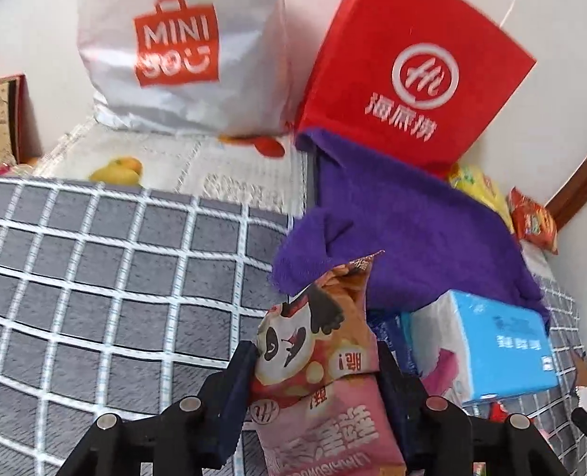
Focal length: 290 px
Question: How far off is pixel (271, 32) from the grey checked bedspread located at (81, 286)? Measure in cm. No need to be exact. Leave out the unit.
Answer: 27

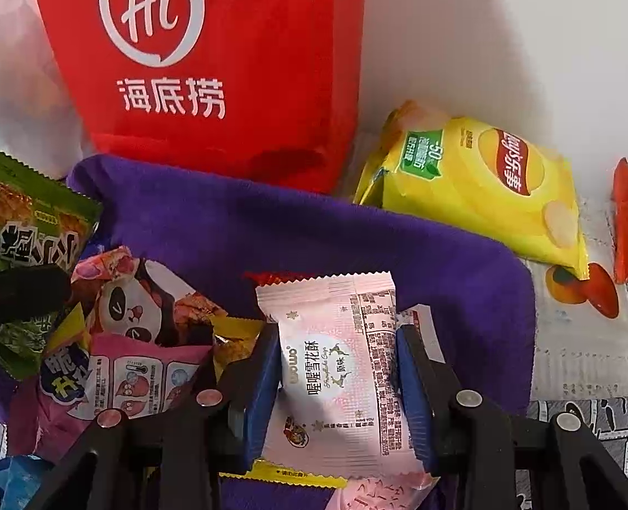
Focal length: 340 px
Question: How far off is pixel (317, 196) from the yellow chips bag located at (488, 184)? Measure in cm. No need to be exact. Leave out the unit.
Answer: 12

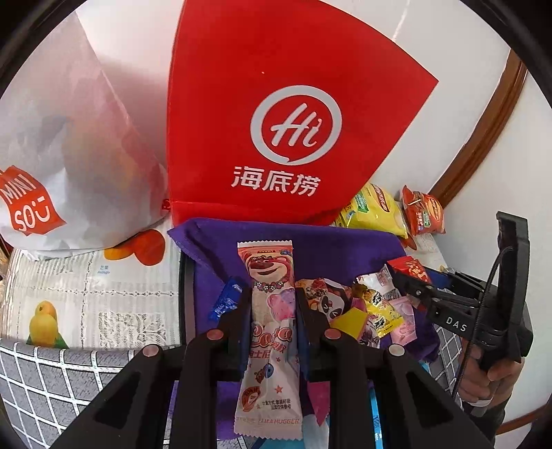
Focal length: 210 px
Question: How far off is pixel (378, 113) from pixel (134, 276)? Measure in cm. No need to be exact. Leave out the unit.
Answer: 30

